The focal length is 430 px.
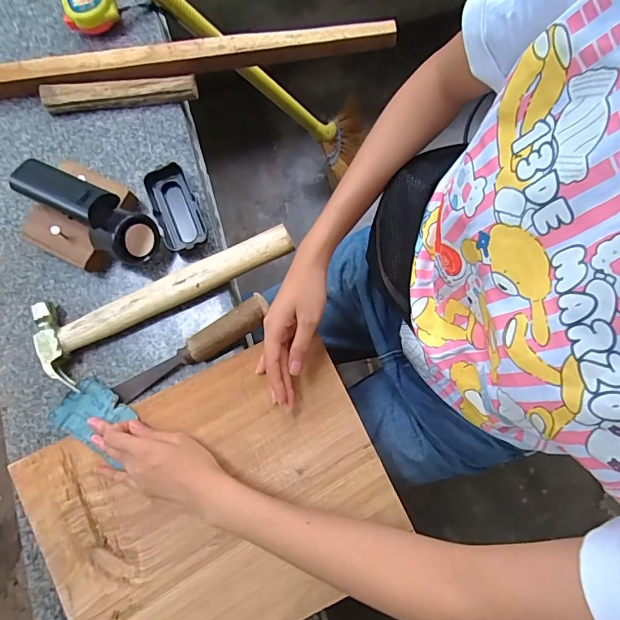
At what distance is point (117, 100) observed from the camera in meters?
0.558

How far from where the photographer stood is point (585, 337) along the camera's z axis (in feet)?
0.769

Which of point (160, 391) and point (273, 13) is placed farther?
point (273, 13)

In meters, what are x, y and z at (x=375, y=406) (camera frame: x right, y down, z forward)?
(0.087, 0.129, 0.574)

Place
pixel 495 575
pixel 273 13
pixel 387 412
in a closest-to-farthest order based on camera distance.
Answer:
pixel 495 575, pixel 387 412, pixel 273 13

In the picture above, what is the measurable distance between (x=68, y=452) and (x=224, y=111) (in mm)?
940

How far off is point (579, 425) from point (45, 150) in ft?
2.148

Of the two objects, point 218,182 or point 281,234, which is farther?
point 218,182

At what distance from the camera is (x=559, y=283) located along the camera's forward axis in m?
0.248

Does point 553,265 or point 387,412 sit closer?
point 553,265

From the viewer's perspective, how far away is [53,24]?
0.594 meters

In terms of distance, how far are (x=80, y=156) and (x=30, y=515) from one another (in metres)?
0.434

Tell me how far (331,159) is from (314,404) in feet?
2.608

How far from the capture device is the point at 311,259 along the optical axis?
450 mm

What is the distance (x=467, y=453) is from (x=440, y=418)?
0.175 ft

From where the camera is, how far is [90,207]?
1.498 ft

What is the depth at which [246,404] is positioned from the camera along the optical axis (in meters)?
0.488

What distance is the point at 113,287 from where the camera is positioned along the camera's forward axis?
530mm

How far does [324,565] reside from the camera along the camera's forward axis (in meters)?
0.365

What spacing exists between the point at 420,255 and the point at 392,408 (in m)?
0.221

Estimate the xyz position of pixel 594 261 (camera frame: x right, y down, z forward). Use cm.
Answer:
(14.8, -2.6, 22.4)

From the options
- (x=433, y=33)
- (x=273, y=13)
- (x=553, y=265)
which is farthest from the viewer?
(x=433, y=33)

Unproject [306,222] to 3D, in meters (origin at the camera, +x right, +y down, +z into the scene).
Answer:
(-0.010, -0.242, 1.181)
